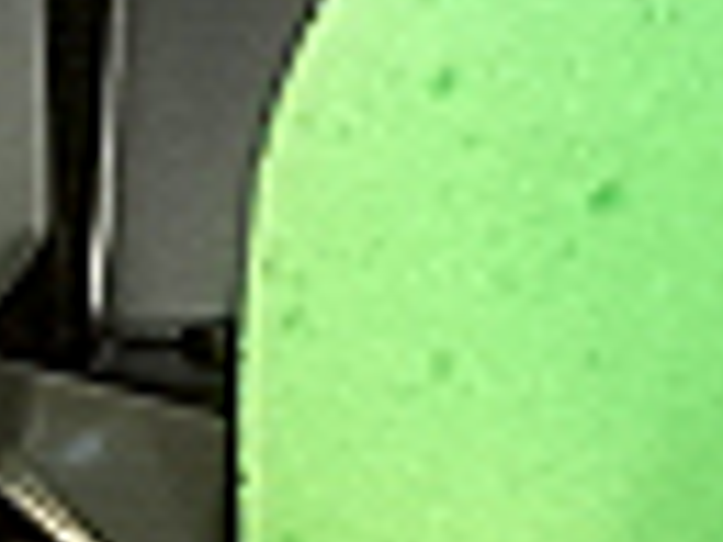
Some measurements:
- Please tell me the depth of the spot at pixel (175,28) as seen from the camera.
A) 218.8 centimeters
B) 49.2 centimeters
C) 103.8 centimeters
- B
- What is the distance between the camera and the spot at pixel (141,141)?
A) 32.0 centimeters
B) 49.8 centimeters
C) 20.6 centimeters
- B
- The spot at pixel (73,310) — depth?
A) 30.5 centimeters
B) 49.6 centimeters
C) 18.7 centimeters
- B
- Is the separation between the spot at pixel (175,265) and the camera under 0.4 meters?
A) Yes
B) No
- B
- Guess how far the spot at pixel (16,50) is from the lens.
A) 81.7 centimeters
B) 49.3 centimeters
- B
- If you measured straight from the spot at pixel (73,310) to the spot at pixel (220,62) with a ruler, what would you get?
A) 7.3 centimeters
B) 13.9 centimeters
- B
